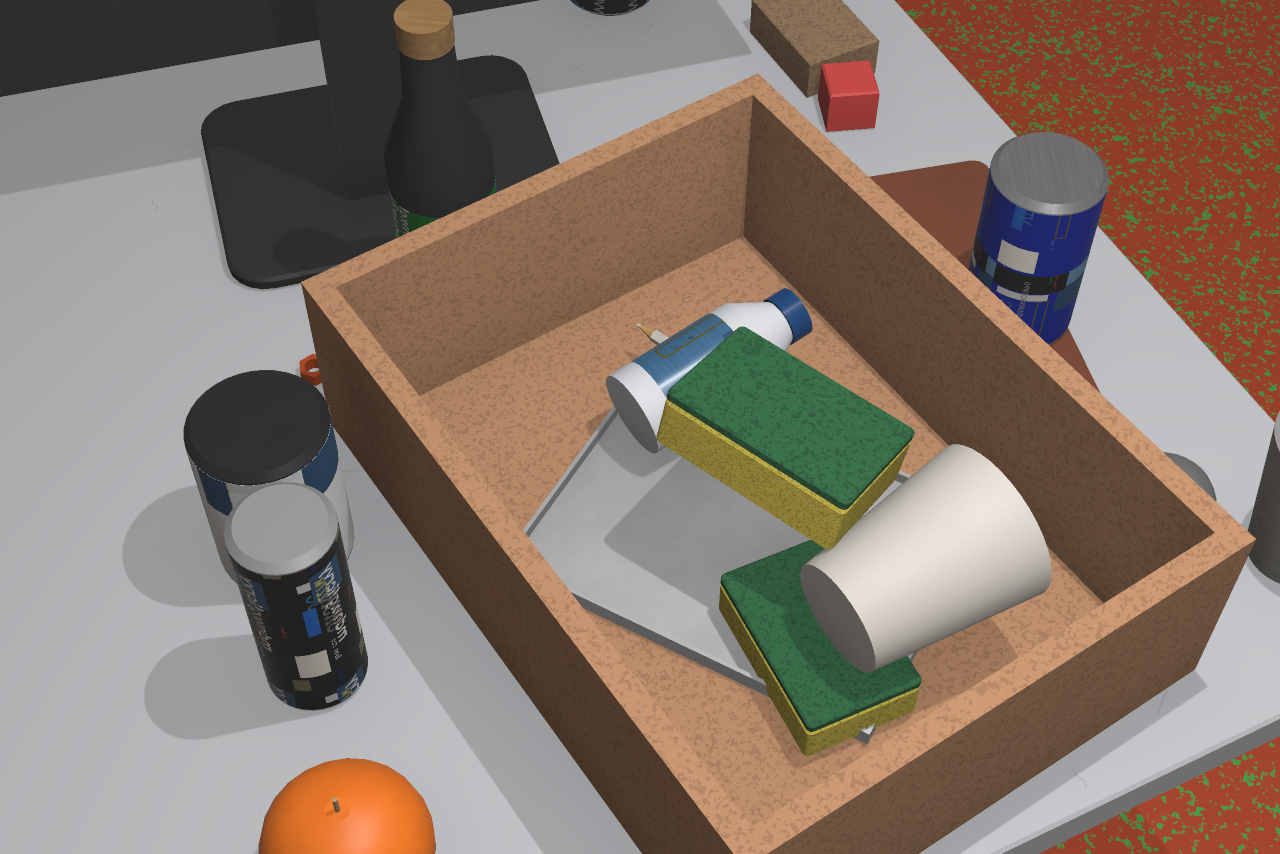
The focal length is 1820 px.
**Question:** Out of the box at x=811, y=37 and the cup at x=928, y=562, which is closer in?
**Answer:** the cup

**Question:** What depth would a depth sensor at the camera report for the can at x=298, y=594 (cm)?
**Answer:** roughly 85.6 cm

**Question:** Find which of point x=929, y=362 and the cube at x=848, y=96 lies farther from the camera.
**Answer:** the cube at x=848, y=96

